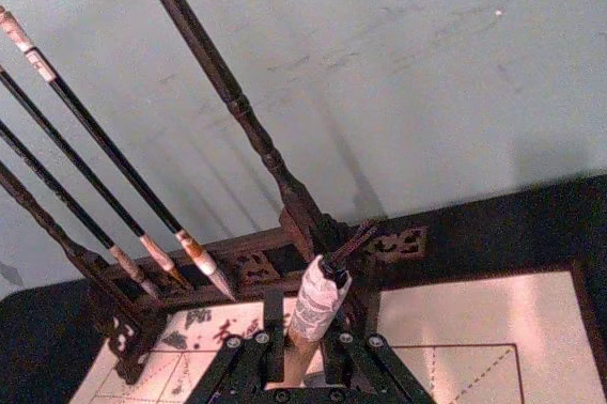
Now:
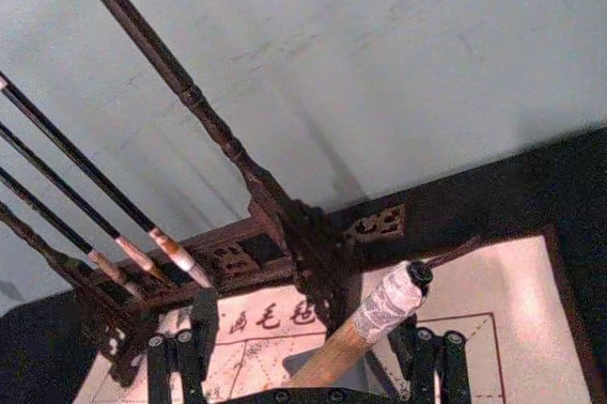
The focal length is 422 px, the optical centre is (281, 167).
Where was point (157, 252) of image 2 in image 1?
[180, 254]
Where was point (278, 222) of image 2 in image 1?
[308, 235]
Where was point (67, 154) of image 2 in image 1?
[106, 149]
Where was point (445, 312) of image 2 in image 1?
[466, 339]
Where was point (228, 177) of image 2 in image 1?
[249, 184]
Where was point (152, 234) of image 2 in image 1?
[178, 236]
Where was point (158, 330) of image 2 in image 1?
[166, 330]
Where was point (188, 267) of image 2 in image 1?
[210, 271]
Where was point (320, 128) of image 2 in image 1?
[348, 144]
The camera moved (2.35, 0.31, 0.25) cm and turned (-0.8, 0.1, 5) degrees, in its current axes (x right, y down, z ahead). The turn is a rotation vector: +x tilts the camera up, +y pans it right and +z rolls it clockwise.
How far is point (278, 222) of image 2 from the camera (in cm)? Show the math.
Match in image 1: (308, 235)
Lens distortion: small
Corrected for the turn = (308, 235) rotated by (0.8, -0.1, -5) degrees = (313, 226)
Disparity in x = 313 - 278 = 35 px
Pixels from centre = 313 - 281 = 32 px
Depth = (focal length * move right - pixels from centre * move ahead) / disparity = (422 * 2.35 - 32 * 0.25) / 35 = (991.7 - 8) / 35 = 983.7 / 35 = 28.1 cm
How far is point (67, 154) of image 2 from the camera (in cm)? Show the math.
Match in image 1: (106, 149)
Lens distortion: small
Corrected for the turn = (106, 149) rotated by (0.8, -0.1, -5) degrees = (104, 158)
Disparity in x = 104 - 67 = 37 px
Pixels from centre = 104 - 281 = -177 px
Depth = (focal length * move right - pixels from centre * move ahead) / disparity = (422 * 2.35 - (-177) * 0.25) / 37 = (991.7 - (-44.25)) / 37 = 1035.95 / 37 = 28.0 cm
